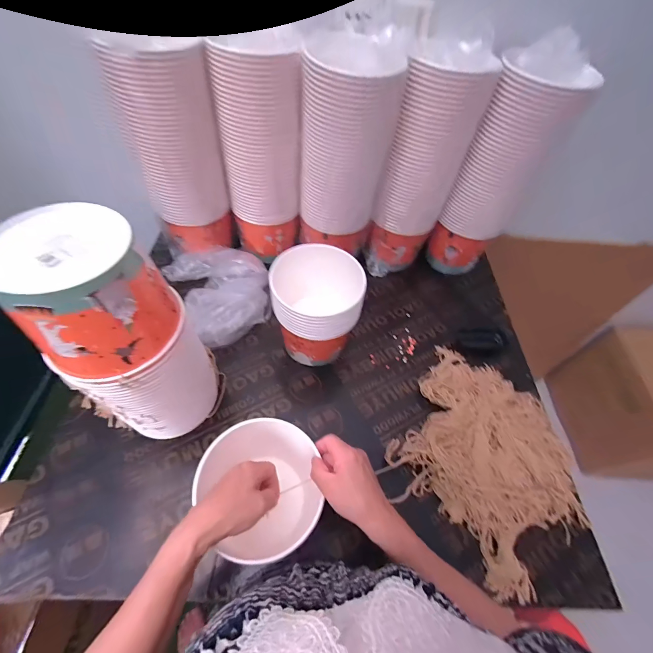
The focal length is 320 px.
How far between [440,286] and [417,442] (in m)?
0.436

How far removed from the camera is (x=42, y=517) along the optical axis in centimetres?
47.4

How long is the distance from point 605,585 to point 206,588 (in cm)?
58.9

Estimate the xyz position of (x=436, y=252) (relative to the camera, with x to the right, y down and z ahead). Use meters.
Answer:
(0.282, -0.189, 0.811)

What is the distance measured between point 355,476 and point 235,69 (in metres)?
0.645

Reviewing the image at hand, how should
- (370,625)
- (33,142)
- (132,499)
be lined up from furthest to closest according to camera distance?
(33,142) → (132,499) → (370,625)

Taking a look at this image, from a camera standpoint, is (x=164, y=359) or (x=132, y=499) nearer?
(x=164, y=359)

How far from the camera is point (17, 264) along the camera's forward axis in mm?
294

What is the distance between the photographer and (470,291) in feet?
2.583

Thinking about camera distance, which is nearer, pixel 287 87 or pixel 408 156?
pixel 287 87

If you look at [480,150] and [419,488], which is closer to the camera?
[419,488]

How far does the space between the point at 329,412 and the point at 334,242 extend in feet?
1.272

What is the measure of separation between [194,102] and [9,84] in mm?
1035

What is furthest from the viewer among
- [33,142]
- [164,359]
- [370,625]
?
[33,142]

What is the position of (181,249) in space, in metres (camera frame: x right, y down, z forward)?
(-0.358, -0.190, 0.779)

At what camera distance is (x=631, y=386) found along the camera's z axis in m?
0.980

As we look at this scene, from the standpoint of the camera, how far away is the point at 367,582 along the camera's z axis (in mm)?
285

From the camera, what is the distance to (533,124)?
0.499m

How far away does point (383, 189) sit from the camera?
672 millimetres

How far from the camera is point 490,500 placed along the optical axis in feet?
1.649

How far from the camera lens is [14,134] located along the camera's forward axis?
1086 mm

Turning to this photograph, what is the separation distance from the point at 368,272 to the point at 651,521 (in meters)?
1.634

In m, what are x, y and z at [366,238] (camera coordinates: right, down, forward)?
(0.098, -0.215, 0.771)
